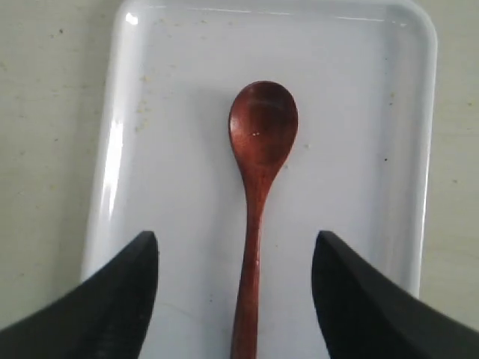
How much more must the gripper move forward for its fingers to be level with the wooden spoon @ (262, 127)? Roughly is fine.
About 11 cm along the axis.

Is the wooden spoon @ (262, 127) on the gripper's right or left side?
right

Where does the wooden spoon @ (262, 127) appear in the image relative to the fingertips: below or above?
In the image, the wooden spoon @ (262, 127) is above the fingertips.

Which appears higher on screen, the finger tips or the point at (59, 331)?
In the picture, the finger tips appear higher than the point at (59, 331).

